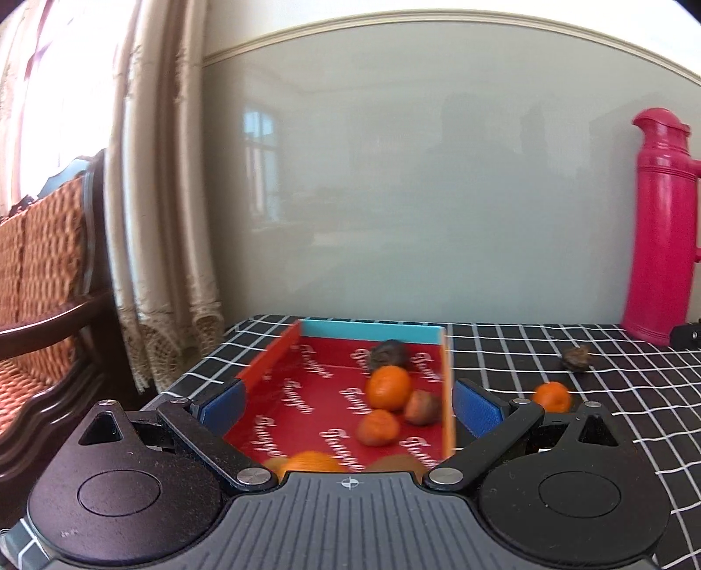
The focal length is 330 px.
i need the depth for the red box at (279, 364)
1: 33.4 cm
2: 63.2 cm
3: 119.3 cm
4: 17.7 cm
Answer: 1
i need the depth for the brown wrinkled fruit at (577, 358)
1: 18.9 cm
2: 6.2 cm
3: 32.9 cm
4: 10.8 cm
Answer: 3
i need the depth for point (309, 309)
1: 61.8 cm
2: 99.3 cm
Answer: 1
